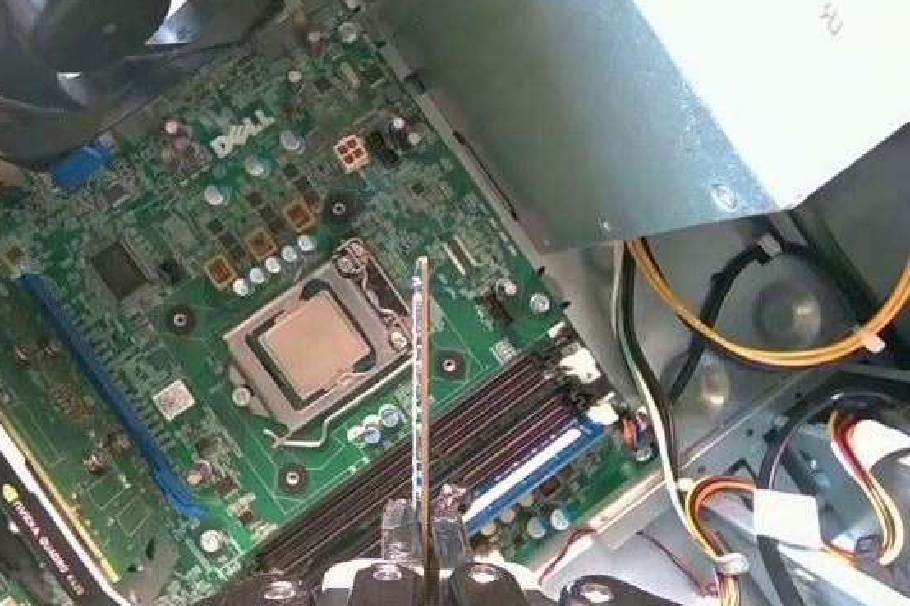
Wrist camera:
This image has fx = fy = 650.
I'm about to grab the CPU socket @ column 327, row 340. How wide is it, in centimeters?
Around 6.7 centimeters, I'd say.
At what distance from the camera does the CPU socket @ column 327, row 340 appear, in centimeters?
The camera is 25.0 centimeters from the CPU socket @ column 327, row 340.
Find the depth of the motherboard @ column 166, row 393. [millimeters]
251 millimeters.
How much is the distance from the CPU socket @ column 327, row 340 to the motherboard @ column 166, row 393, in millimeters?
I'd say 66 millimeters.
